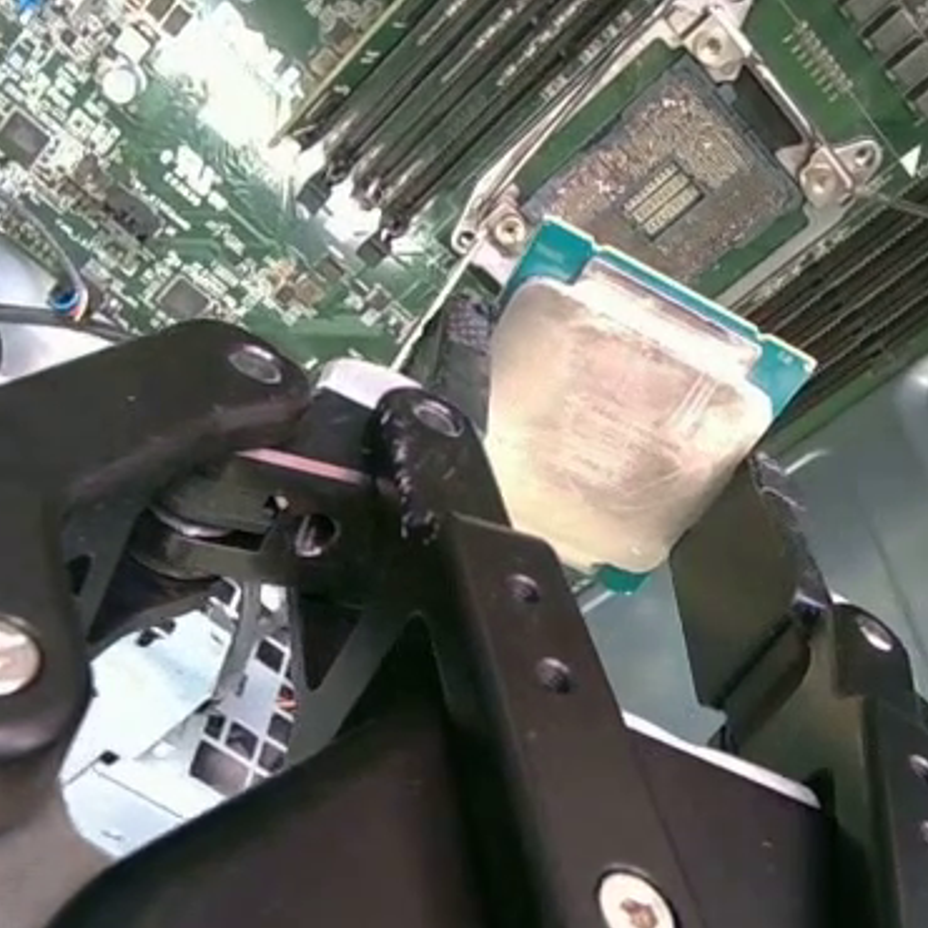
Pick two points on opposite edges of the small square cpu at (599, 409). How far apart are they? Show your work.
Physical size ≈ 4.1 cm
Edge pixels: (489, 347), (725, 480)
Size in pixels = sqrt((725 - 489)^2 + (480 - 347)^2) = 271 px
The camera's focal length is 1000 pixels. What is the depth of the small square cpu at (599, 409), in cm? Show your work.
Distance = focal length * physical size / size in pixels = 1000 * 4.1 / 271 = 15.1 cm
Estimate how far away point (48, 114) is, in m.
0.261
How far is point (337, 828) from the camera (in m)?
0.066
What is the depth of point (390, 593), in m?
0.097
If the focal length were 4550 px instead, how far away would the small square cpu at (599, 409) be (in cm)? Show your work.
Distance = focal length * physical size / size in pixels = 4550 * 4.1 / 271 = 68.8 cm
